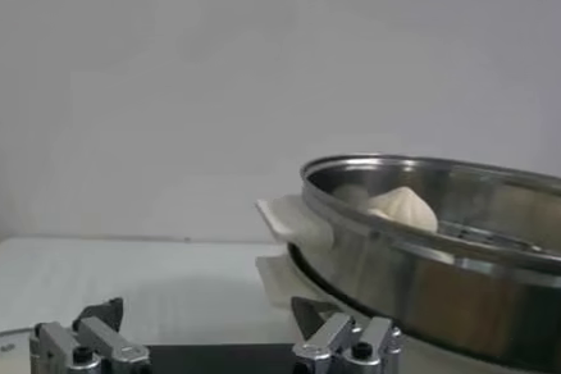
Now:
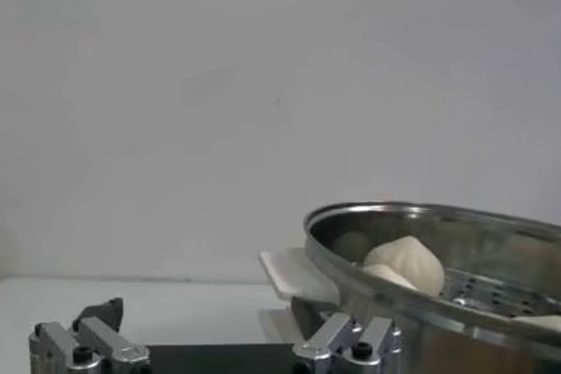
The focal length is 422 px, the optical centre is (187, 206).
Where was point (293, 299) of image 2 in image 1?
[290, 245]
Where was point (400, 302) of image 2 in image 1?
[393, 240]
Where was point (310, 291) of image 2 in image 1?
[305, 231]
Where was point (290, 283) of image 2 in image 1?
[285, 224]
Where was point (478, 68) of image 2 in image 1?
[479, 25]
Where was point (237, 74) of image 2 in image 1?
[237, 31]
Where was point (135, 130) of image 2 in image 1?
[133, 88]
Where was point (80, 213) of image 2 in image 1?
[79, 172]
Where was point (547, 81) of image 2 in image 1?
[549, 39]
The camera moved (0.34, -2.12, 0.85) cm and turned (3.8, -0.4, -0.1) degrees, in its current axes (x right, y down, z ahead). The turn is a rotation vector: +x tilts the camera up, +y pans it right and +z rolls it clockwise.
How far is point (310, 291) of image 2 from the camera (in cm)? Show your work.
Match in image 1: (305, 231)
Lens distortion: small
With the camera's turn undone = (305, 231) rotated by (-3.8, 0.4, 0.1) degrees = (309, 260)
Parallax in y = 260 - 291 = -31 px
Pixels from centre = 260 - 206 = 54 px
Depth = (focal length * move down - pixels from centre * move ahead) / parallax = (422 * (-2.12) - 54 * 0.85) / (-31) = (-894.64 - 45.9) / (-31) = -940.54 / (-31) = 30.3 cm
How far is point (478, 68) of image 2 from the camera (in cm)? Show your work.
Match in image 1: (479, 25)
Lens distortion: small
With the camera's turn undone = (479, 25) rotated by (-3.8, 0.4, 0.1) degrees = (476, 57)
Parallax in y = 57 - 68 = -11 px
Pixels from centre = 57 - 206 = -149 px
Depth = (focal length * move down - pixels from centre * move ahead) / parallax = (422 * (-2.12) - (-149) * 0.85) / (-11) = (-894.64 - (-126.65)) / (-11) = -767.99 / (-11) = 69.8 cm
